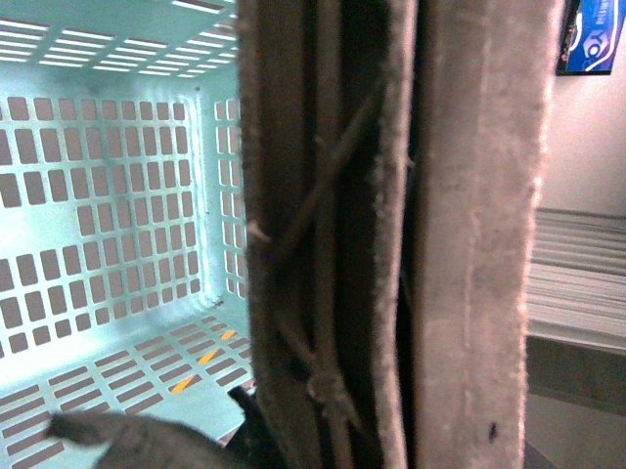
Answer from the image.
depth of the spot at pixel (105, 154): 280 mm
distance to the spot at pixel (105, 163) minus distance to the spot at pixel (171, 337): -44 mm
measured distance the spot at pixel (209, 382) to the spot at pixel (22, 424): 114 mm
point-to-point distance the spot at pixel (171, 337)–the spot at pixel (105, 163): 148 mm
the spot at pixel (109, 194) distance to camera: 289 mm
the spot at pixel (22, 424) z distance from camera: 241 mm
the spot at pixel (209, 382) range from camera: 276 mm
